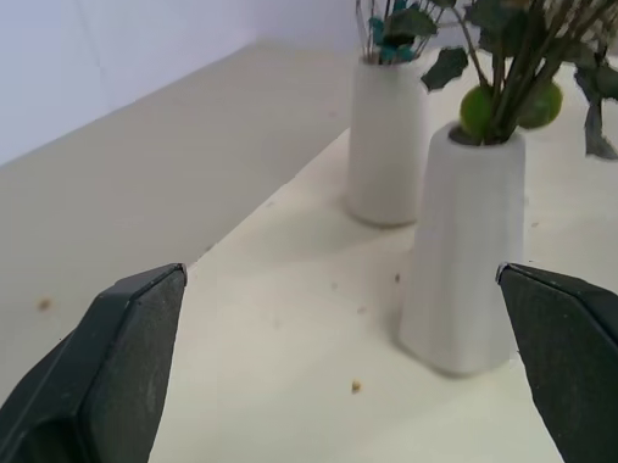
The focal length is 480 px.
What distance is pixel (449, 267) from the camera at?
260 mm
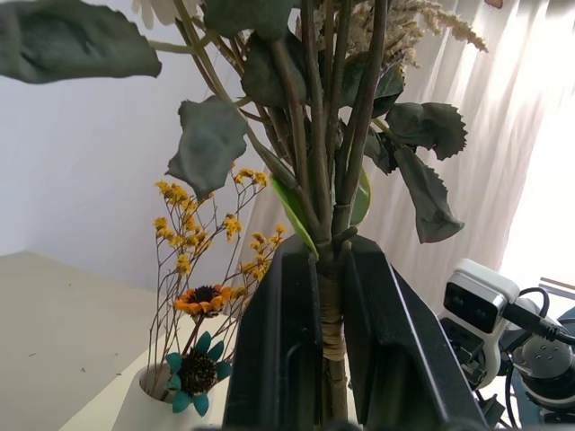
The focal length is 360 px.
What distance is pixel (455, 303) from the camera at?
278 mm
